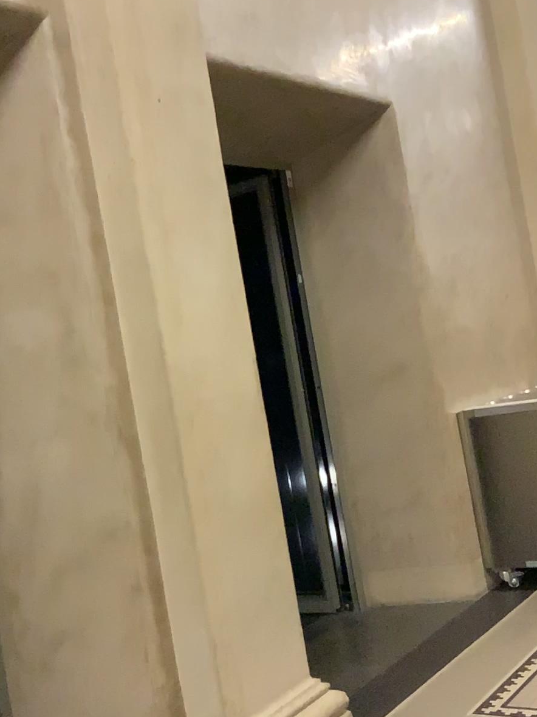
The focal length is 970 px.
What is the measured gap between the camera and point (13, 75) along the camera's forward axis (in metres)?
3.28

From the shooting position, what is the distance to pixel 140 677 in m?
3.27

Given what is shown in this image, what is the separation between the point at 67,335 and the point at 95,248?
12.2 inches

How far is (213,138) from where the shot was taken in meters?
3.61

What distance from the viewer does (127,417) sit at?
326 cm

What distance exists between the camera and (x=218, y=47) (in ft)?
13.3

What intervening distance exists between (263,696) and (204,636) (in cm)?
40

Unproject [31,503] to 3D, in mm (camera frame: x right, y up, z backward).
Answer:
(-831, -510, -3358)

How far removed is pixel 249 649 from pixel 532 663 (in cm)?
135

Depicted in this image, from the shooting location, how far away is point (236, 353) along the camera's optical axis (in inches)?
140

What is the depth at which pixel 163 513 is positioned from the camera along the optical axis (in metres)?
3.23

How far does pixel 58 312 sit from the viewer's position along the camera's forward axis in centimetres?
329

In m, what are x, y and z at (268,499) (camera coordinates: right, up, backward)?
(0.00, -0.52, -3.55)

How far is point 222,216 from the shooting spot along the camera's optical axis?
11.8 ft

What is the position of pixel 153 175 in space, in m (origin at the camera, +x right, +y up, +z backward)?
(-0.39, 0.63, -3.33)
